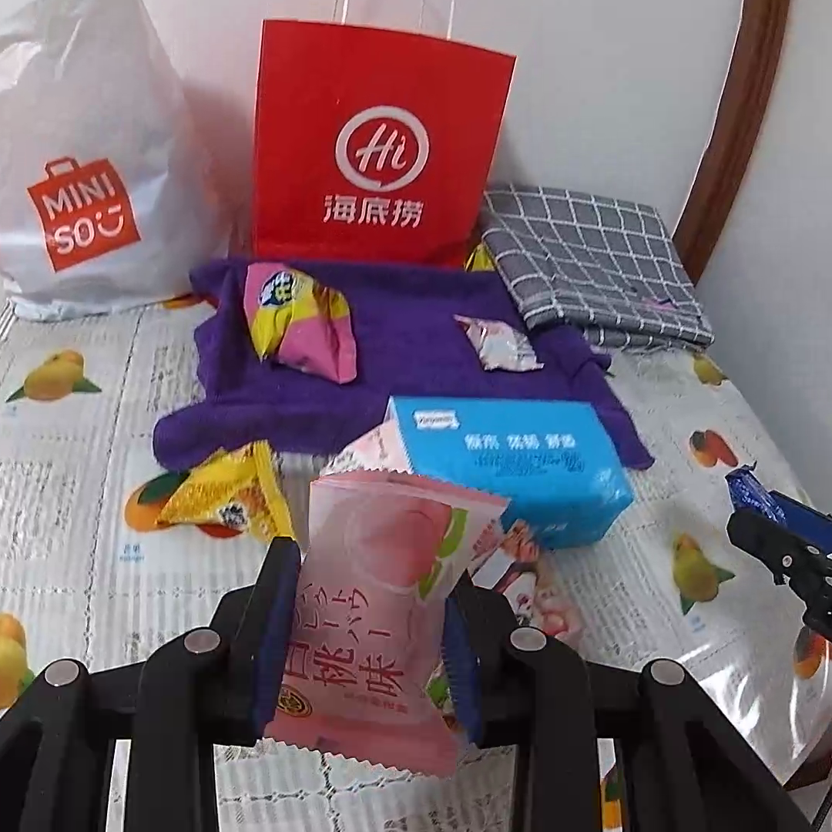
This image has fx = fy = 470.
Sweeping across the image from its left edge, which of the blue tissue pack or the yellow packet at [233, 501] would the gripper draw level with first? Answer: the yellow packet
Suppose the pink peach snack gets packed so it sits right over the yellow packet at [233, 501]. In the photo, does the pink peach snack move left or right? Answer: left
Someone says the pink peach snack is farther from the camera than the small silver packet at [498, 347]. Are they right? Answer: no
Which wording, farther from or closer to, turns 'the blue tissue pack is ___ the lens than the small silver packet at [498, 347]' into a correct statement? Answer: closer to
